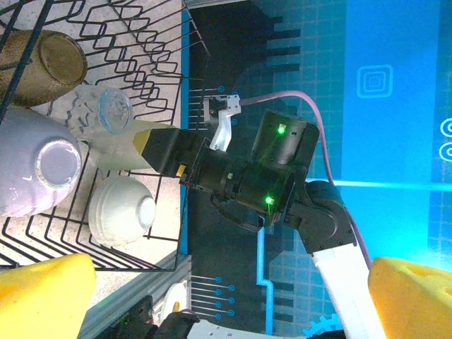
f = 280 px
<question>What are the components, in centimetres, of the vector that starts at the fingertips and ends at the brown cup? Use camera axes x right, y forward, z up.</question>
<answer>-16.1, 16.5, 13.1</answer>
